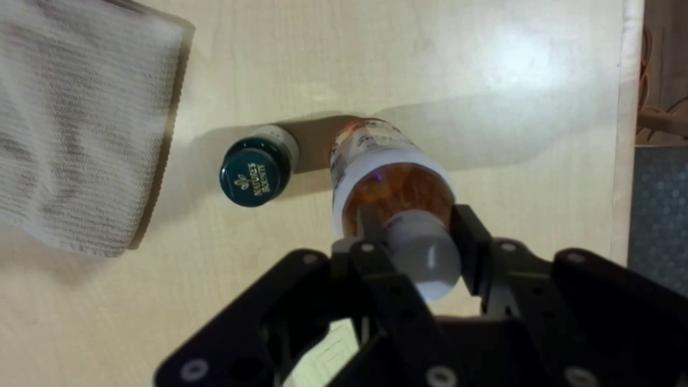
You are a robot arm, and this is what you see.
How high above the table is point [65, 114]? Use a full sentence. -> Measured up from the table, point [65, 114] is at 0.7 inches.
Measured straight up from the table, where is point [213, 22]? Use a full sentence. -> Relative to the table, the height of point [213, 22] is 0.0 inches.
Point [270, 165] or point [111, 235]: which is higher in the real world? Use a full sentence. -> Of point [270, 165] and point [111, 235], point [270, 165] is higher.
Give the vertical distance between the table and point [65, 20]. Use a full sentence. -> Measured up from the table, point [65, 20] is at 0.7 inches.
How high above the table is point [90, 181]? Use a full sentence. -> Measured up from the table, point [90, 181] is at 0.6 inches.
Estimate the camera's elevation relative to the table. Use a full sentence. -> The lens's height over the table is 14.4 inches.
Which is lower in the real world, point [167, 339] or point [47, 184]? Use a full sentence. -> Of point [167, 339] and point [47, 184], point [167, 339] is lower.
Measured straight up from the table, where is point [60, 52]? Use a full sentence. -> Point [60, 52] is 0.7 inches above the table.
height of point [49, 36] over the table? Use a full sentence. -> Point [49, 36] is 0.8 inches above the table.
